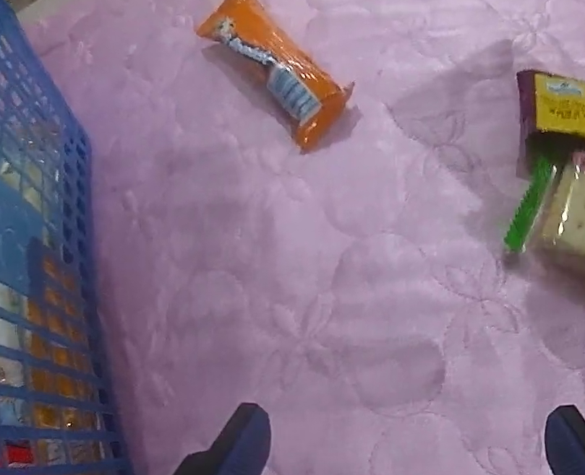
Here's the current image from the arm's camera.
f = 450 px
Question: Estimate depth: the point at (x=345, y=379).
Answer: 15.6 cm.

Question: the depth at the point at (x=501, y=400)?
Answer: 14.0 cm.

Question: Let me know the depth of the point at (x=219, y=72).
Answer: 22.8 cm.

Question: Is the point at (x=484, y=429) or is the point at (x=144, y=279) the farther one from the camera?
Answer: The point at (x=144, y=279).

